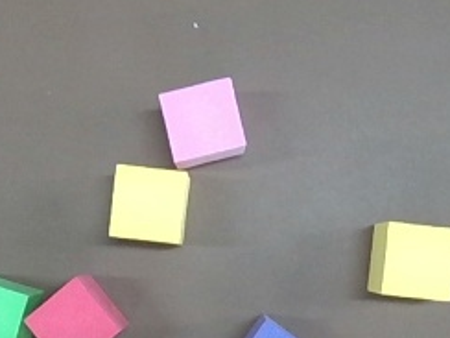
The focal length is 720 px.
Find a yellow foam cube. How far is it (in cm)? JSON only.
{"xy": [414, 257], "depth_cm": 59.7}
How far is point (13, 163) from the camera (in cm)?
66.3
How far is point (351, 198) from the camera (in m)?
0.658
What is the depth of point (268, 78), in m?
0.658
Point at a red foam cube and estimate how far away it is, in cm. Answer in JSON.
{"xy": [76, 322], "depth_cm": 60.5}
